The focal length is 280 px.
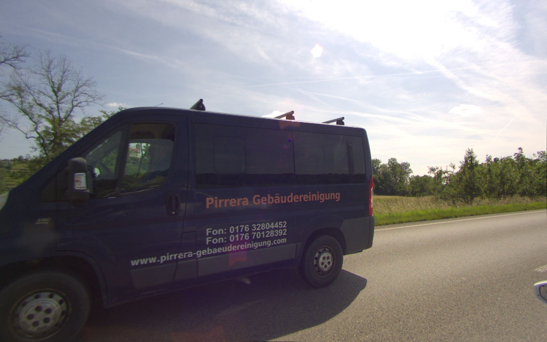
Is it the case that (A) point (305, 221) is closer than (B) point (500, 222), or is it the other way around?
(A) point (305, 221)

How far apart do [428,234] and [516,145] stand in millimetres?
58054

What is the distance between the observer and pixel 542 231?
7679mm

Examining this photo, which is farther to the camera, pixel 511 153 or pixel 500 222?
pixel 511 153

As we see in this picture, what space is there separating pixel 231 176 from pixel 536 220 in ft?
36.8

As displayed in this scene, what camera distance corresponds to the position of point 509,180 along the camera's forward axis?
29.6m

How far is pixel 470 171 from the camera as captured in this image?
22394mm

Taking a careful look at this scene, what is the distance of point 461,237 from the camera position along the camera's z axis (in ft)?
22.7

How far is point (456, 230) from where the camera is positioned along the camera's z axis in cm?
776

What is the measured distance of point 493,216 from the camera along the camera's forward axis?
10.5 meters

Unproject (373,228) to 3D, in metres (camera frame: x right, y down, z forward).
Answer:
(1.47, 0.81, 4.24)

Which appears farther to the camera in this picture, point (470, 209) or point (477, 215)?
point (470, 209)

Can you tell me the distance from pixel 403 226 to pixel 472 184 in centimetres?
2131

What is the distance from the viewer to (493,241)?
6.39m

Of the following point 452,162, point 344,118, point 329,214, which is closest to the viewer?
point 329,214

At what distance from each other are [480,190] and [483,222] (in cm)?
1831

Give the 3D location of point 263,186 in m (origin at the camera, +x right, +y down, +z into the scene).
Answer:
(-0.14, 0.15, 3.30)

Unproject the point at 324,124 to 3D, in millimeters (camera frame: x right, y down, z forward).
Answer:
(825, -777, 4696)

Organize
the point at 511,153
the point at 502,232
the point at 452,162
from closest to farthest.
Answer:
the point at 502,232
the point at 452,162
the point at 511,153

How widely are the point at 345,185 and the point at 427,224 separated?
631 centimetres

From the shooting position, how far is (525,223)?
8.92 meters

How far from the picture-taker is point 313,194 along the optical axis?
3.66m

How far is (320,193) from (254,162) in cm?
97
